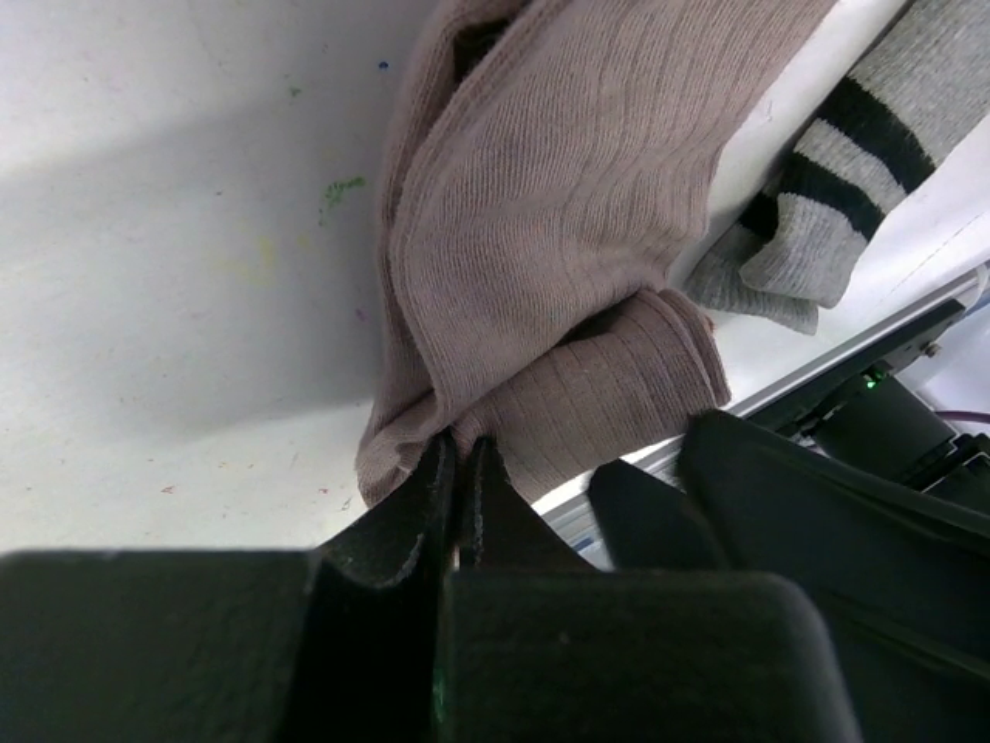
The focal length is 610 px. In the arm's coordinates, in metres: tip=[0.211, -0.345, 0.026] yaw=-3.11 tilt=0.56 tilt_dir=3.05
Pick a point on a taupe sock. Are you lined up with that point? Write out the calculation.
Taupe sock: pixel (554, 186)
Where the gripper would land: (435, 397)
Gap right in the picture ≈ 0.025 m
Gap up in the picture ≈ 0.062 m
Picture right, in the arm's axes = (cos(yaw), sin(yaw)) = (cos(-3.11), sin(-3.11)) = (-1.000, -0.032)
Picture up, in the arm's axes = (-sin(yaw), cos(yaw)) = (0.032, -1.000)
Move = gap right × picture right + gap up × picture up = 0.025 × (-1.000, -0.032) + 0.062 × (0.032, -1.000) = (-0.023, -0.063) m
Target = tip + move = (0.211, -0.345) + (-0.023, -0.063) = (0.188, -0.408) m
Distance to move = √((-0.023)² + (-0.063)²) = 0.067 m
Lined up (within 0.02 m)? 0.067 ≥ 0.02, so no
